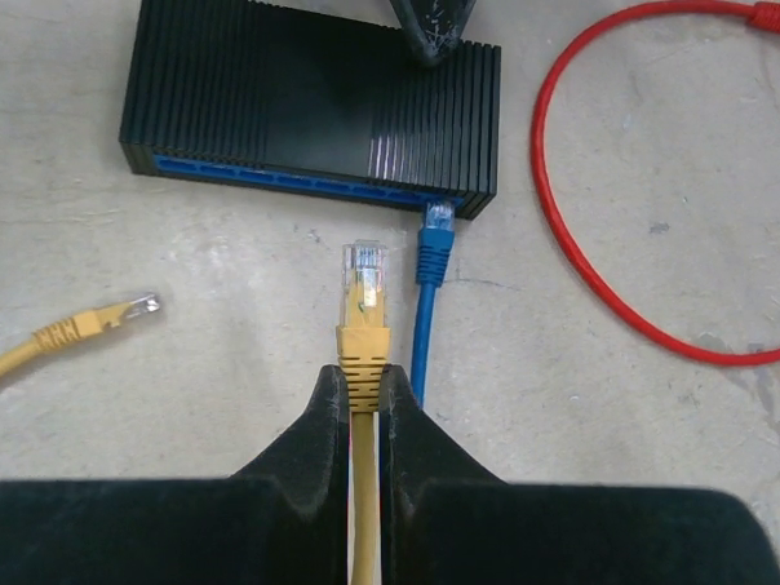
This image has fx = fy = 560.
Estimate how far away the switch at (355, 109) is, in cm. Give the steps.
Physical size ≈ 13.9 cm
Edges: (130, 78), (497, 129)
Size in the image = √((497 - 130)² + (129 - 78)²) = 371 px
Depth = focal length × physical size / size in the image = 560 × 13.9 / 371 = 21.0 cm
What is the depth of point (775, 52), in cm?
29.0
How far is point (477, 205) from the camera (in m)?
0.23
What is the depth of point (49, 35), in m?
0.22
